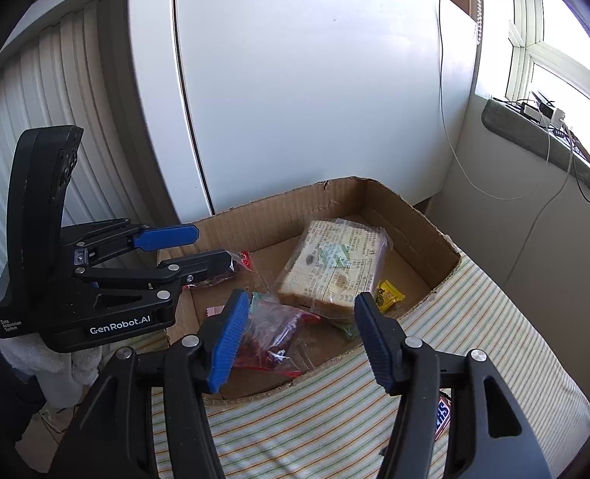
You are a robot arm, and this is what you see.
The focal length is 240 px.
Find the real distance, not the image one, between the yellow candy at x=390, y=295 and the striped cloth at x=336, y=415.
I get 4.8 inches.
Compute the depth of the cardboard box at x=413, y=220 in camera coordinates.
9.3 inches from the camera.
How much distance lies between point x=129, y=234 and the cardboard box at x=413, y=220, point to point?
That's roughly 10.8 inches.
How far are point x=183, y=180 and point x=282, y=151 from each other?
approx 4.7 inches
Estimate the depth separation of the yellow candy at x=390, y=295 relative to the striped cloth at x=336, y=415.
Looks like 2.4 inches.
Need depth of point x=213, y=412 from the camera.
About 5.9 inches from the camera.
